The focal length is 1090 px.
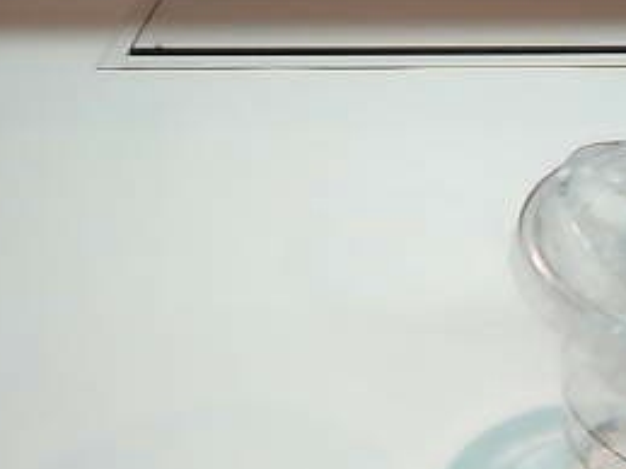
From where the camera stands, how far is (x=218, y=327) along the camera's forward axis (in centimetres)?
40.0

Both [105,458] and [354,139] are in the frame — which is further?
[354,139]

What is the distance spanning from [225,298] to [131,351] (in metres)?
0.043

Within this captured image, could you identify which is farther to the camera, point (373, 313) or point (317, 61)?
point (317, 61)

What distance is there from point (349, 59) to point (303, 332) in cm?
25.2

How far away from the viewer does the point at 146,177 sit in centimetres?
50.1

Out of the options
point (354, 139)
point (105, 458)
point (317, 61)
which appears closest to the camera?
point (105, 458)

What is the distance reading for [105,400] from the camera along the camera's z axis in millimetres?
369

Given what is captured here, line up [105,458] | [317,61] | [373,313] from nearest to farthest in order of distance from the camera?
[105,458] → [373,313] → [317,61]

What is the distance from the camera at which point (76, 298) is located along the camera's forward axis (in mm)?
421

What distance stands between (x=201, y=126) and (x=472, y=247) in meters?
0.170

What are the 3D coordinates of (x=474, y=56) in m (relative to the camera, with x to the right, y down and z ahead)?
(0.090, -0.099, 0.603)

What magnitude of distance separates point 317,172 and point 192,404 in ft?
0.533

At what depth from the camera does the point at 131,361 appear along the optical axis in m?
0.387

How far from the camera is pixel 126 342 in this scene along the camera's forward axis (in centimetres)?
39.6

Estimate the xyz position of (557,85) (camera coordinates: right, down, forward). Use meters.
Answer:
(0.127, -0.078, 0.562)

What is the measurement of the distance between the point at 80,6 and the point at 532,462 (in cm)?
47.7

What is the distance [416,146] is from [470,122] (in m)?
0.037

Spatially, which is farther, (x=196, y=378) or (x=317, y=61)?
(x=317, y=61)

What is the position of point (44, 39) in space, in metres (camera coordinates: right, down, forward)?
(-0.155, -0.114, 0.653)

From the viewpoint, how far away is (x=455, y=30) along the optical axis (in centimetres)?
63.6

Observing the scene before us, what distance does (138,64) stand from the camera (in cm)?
61.4

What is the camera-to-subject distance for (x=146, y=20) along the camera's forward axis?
0.670 m
